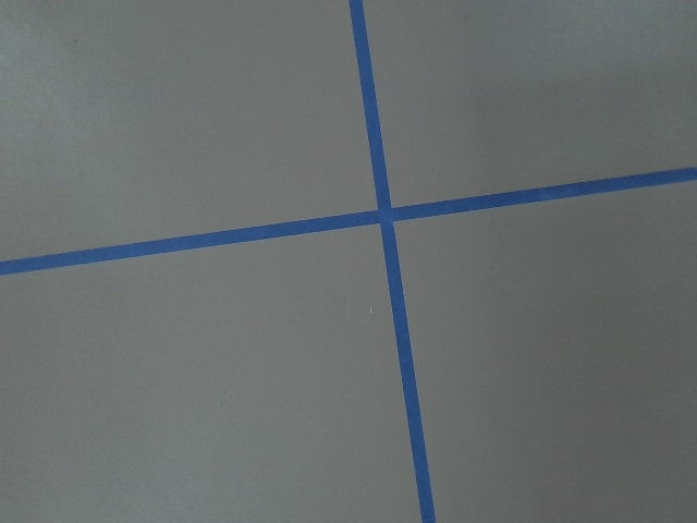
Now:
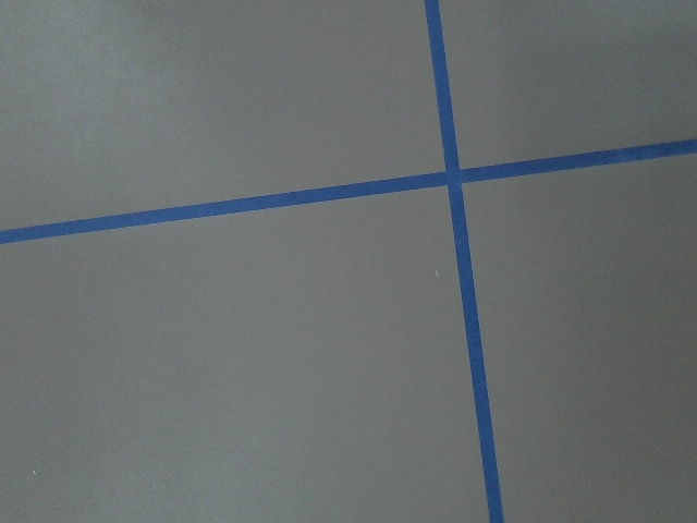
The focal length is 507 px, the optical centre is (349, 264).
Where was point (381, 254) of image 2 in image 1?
[316, 292]
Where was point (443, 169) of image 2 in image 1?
[375, 208]
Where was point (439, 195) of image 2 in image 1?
[371, 233]
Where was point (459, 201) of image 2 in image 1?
[391, 238]
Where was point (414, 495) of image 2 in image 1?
out of view
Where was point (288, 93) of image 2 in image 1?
[219, 131]
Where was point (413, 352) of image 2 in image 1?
[349, 389]
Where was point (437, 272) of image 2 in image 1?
[371, 309]
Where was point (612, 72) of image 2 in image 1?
[534, 114]
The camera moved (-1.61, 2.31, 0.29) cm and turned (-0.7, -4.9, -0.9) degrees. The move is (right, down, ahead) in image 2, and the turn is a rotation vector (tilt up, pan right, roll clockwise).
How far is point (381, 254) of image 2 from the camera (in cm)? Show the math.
Match in image 1: (316, 292)
Lens distortion: small
Without the rotation = (316, 292) rotated by (0.7, 4.9, 0.9) degrees = (359, 286)
Parallax in y = 286 − 254 = 32 px
Pixels from centre = 286 − 264 = 22 px
Depth = (focal length × move down − pixels from centre × move ahead) ÷ parallax = (507 × 2.31 − 22 × 0.29) ÷ 32 = (1171.17 − 6.38) ÷ 32 = 1164.79 ÷ 32 = 36.4 cm
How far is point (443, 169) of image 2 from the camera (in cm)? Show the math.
Match in image 1: (375, 208)
Lens distortion: small
Without the rotation = (375, 208) rotated by (0.7, 4.9, 0.9) degrees = (420, 202)
Parallax in y = 202 − 169 = 33 px
Pixels from centre = 202 − 264 = -62 px
Depth = (focal length × move down − pixels from centre × move ahead) ÷ parallax = (507 × 2.31 − (-62) × 0.29) ÷ 33 = (1171.17 − (-17.98)) ÷ 33 = 1189.15 ÷ 33 = 36.0 cm
